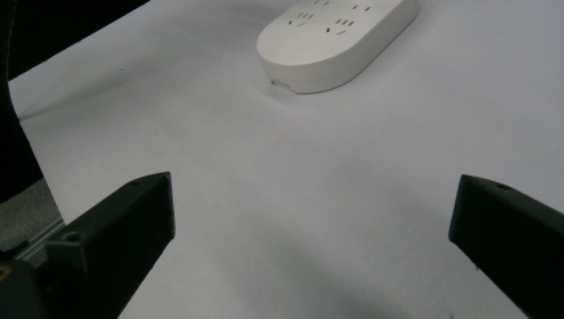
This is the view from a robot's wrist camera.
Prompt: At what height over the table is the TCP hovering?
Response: 2.7 inches

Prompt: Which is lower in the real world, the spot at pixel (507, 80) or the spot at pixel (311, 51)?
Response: the spot at pixel (507, 80)

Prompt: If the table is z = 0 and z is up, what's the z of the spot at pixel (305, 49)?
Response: 1.2 inches

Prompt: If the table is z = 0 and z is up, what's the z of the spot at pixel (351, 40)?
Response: 1.2 inches

